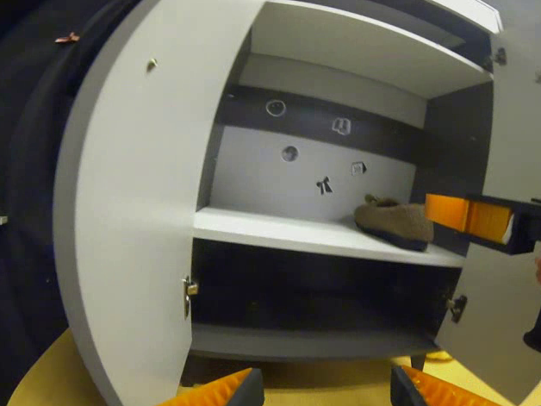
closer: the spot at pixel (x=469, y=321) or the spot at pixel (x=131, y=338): the spot at pixel (x=131, y=338)
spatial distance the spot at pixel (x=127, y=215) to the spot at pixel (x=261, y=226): 11.4 in
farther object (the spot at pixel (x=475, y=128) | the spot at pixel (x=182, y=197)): the spot at pixel (x=475, y=128)
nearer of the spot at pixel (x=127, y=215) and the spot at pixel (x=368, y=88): the spot at pixel (x=127, y=215)
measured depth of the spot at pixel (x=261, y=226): 17.5 in
